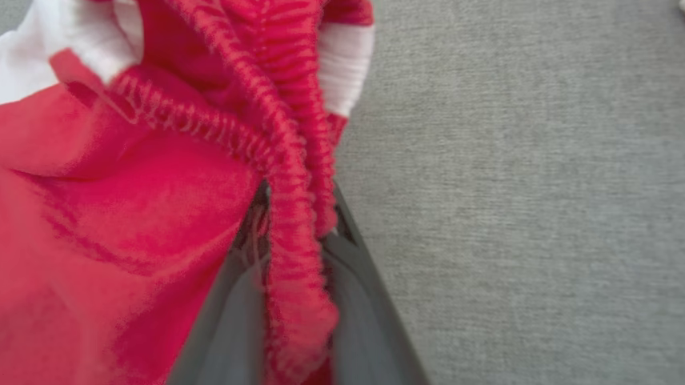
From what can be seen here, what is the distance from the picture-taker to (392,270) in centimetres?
13.6

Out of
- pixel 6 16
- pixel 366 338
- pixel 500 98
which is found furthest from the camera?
pixel 6 16

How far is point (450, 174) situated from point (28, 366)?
169mm

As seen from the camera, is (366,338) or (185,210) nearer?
(366,338)

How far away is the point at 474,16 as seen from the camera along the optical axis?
6.10 inches

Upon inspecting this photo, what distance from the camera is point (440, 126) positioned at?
5.71 inches

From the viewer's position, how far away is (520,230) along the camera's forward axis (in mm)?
135

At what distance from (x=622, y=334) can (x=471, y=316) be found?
0.041 m

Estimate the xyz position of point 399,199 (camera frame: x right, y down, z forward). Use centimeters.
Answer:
(1.9, 0.2, 14.1)

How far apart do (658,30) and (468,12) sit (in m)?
0.063

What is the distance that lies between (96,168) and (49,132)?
2.6cm

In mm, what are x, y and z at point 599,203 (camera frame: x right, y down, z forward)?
(79, 3, 134)

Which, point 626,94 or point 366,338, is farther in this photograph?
point 626,94

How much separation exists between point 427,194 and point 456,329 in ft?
0.139

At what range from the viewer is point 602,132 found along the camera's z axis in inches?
5.48

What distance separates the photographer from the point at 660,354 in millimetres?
125

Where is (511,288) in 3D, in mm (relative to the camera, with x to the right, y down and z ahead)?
(51, 29, 132)

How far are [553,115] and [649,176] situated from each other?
0.107 feet

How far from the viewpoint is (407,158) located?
14.4 cm

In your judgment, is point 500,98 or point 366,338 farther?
point 500,98

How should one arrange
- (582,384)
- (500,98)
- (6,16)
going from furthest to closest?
1. (6,16)
2. (500,98)
3. (582,384)

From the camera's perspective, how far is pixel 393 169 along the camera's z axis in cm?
14.4

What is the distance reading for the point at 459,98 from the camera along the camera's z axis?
0.482 feet
